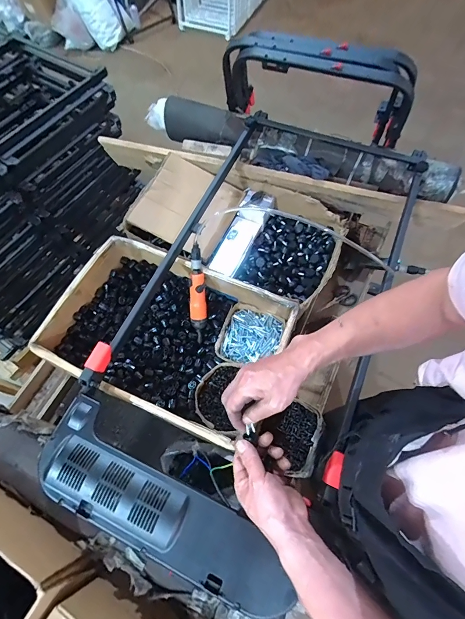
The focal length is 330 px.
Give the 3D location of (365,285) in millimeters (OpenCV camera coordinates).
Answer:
(406, -74, 1008)

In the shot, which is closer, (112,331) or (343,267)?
(112,331)

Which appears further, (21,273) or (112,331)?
(21,273)

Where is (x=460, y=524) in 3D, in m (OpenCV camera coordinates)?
(0.185, 0.174, 0.268)

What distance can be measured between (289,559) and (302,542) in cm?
2.6

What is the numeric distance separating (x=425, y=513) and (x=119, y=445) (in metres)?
0.693

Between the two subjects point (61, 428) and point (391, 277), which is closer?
point (61, 428)

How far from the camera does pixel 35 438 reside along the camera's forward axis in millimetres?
646

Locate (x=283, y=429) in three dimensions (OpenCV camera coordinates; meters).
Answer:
(0.119, 0.281, 0.771)

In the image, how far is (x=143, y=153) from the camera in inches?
40.88

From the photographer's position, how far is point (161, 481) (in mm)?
552

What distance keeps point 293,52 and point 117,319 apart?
33.42 inches

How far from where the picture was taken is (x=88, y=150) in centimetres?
143.4

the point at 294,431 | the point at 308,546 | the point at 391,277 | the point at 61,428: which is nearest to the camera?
the point at 308,546

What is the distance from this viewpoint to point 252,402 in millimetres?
497

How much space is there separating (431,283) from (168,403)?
577 mm

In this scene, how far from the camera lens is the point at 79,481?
559mm

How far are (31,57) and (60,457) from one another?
67.58 inches

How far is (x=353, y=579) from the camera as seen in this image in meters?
0.414

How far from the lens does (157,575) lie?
21.68 inches

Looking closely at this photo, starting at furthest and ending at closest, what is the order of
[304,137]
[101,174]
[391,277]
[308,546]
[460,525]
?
[101,174]
[304,137]
[391,277]
[308,546]
[460,525]

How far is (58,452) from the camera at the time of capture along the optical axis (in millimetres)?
582

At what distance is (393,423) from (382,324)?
0.460ft
